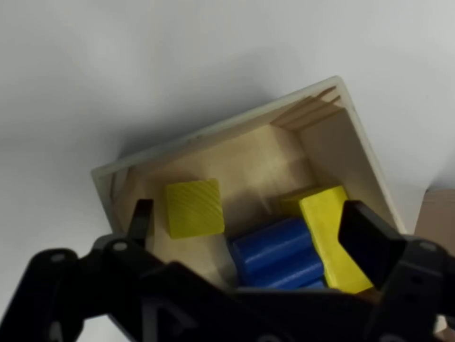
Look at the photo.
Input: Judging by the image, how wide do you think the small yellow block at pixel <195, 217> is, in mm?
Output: 30 millimetres
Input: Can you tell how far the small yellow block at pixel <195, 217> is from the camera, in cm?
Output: 19.2 centimetres
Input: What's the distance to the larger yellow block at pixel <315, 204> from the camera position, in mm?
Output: 196 millimetres
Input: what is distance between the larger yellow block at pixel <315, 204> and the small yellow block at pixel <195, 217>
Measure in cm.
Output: 6.9 centimetres
